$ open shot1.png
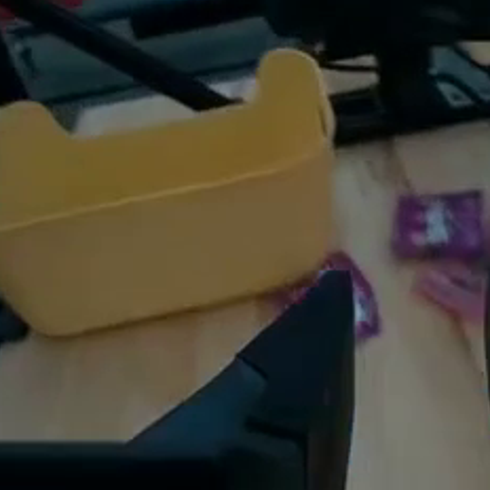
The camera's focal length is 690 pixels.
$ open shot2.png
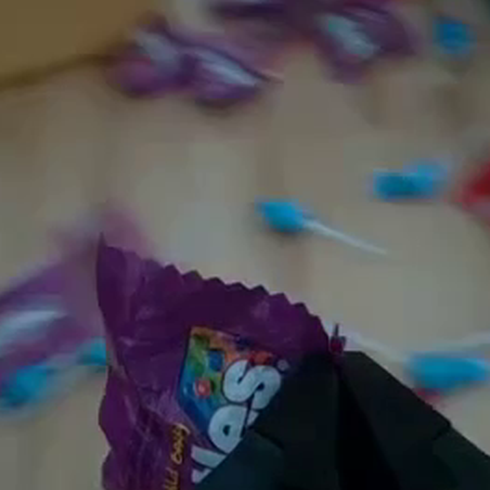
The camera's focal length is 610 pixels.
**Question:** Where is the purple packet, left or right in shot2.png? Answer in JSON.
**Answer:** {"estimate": "left"}

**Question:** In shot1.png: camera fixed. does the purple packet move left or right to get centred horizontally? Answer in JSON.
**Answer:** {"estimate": "left"}

